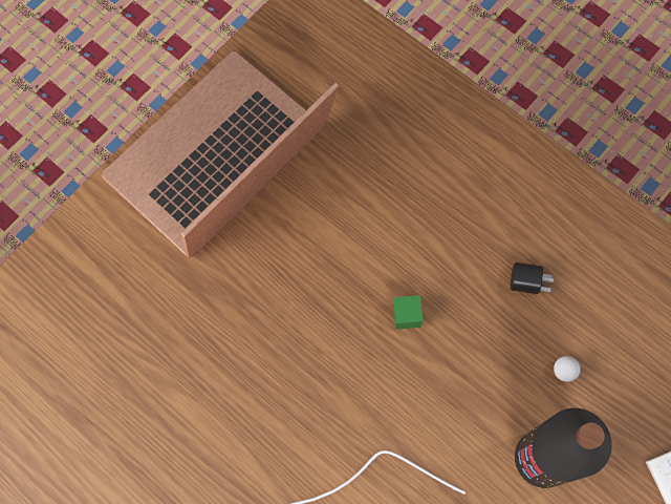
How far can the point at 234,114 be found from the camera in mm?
1556

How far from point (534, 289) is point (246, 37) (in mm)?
679

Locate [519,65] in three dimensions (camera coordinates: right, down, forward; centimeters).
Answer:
(53.2, -53.8, 259.5)

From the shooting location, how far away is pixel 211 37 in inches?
104.62

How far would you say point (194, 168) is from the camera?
5.010 feet

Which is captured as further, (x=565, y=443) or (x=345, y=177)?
(x=345, y=177)

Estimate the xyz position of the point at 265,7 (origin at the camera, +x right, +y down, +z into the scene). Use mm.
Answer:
(-127, -444, 1635)

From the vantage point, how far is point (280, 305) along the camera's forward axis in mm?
1462

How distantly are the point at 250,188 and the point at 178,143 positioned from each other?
19.9 cm

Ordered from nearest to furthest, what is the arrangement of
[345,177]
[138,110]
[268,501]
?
[268,501] < [345,177] < [138,110]

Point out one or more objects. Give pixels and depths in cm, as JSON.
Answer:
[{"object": "ball", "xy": [566, 369], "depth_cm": 137.5}, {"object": "bottle", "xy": [563, 448], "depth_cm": 112.0}, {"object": "block", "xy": [407, 312], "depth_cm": 140.8}]

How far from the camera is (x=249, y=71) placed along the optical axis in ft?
5.19

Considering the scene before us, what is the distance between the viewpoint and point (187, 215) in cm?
150.2

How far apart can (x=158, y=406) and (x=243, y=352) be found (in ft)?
0.52

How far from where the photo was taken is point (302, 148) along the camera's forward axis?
1543mm

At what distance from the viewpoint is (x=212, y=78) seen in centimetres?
158.0

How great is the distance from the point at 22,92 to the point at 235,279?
4.787 feet

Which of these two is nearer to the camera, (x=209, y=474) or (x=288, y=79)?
(x=209, y=474)
